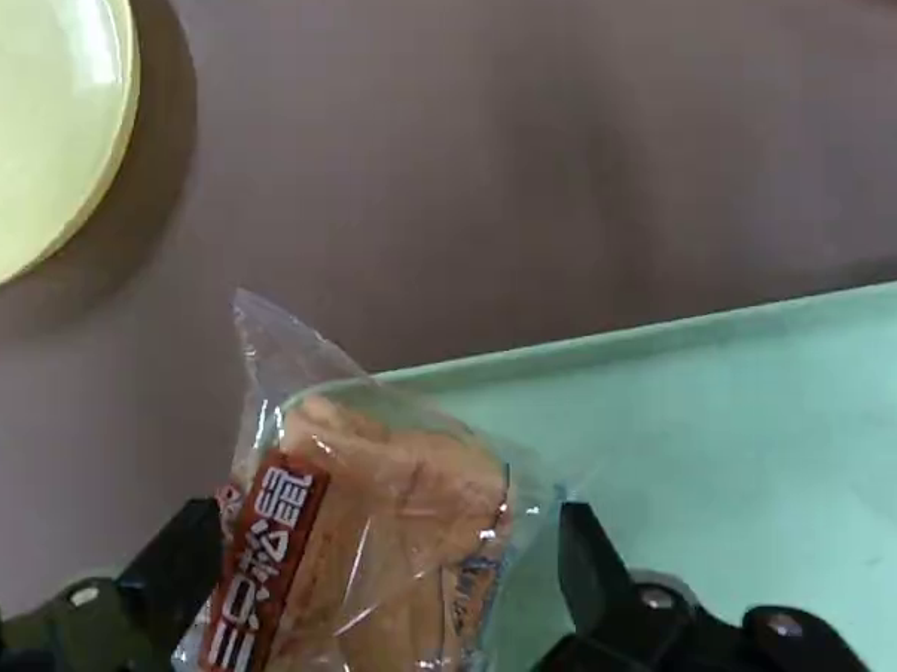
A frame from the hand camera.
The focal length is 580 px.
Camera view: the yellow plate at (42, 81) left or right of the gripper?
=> left
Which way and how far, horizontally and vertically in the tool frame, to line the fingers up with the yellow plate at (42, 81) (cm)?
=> left: 13.8 cm; up: 13.4 cm
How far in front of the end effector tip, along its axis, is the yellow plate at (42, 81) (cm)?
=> 7.6 cm
